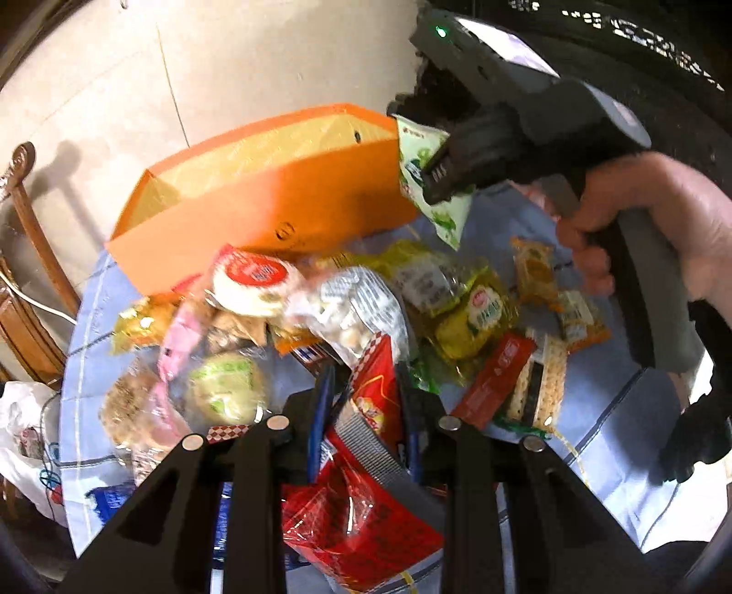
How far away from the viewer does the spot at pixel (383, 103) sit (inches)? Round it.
Maybe 18 inches.

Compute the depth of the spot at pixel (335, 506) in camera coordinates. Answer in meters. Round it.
Its depth is about 0.08 meters.

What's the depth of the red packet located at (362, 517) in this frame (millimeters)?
Approximately 80 millimeters.

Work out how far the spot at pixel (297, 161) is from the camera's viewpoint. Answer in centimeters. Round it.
Looks like 22 centimeters.

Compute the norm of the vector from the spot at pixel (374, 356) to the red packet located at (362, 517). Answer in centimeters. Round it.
Around 6 centimeters.

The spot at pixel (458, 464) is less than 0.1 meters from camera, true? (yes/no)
Yes

